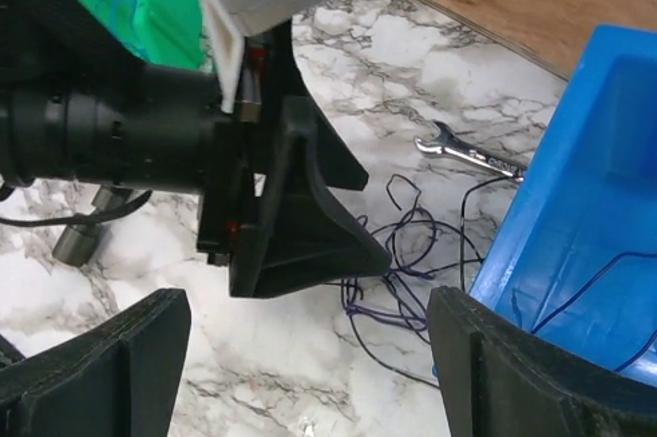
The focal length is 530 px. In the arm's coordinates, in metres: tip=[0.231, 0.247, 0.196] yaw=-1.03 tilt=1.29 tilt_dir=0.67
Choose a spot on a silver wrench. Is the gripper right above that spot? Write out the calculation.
Silver wrench: pixel (446, 144)
Where the gripper would land: (450, 373)
Error right in the picture ≈ 0.013 m
Error up in the picture ≈ 0.144 m
Picture right, in the arm's axes = (cos(yaw), sin(yaw)) = (cos(-1.03), sin(-1.03)) = (0.515, -0.857)
Picture up, in the arm's axes = (-sin(yaw), cos(yaw)) = (0.857, 0.515)
Move = error right · picture right + error up · picture up = 0.013 · (0.515, -0.857) + 0.144 · (0.857, 0.515) = (0.130, 0.063) m
New position = tip + move = (0.231, 0.247) + (0.130, 0.063) = (0.361, 0.310) m
Distance to move = √(0.130² + 0.063²) = 0.144 m
Lined up (within 0.02 m)? 0.144 ≥ 0.02, so no
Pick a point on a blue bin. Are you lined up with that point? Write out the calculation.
Blue bin: pixel (656, 107)
Where the gripper would land: (450, 373)
Error right in the picture ≈ 0.115 m
Error up in the picture ≈ 0.088 m
Picture right, in the arm's axes = (cos(yaw), sin(yaw)) = (cos(-1.03), sin(-1.03)) = (0.515, -0.857)
Picture up, in the arm's axes = (-sin(yaw), cos(yaw)) = (0.857, 0.515)
Move = error right · picture right + error up · picture up = 0.115 · (0.515, -0.857) + 0.088 · (0.857, 0.515) = (0.135, -0.053) m
New position = tip + move = (0.231, 0.247) + (0.135, -0.053) = (0.366, 0.194) m
Distance to move = √(0.135² + (-0.053)²) = 0.145 m
Lined up (within 0.02 m)? 0.145 ≥ 0.02, so no
